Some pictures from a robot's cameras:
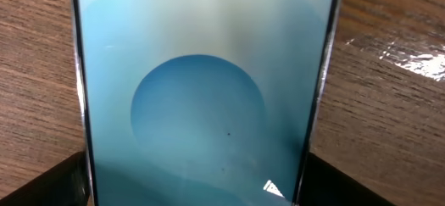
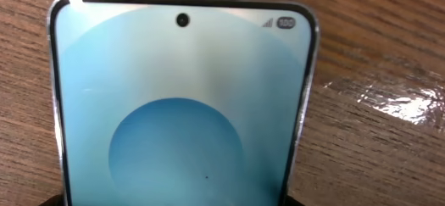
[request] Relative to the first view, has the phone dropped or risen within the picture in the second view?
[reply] Dropped
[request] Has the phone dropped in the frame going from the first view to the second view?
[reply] Yes
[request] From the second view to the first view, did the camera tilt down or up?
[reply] Down
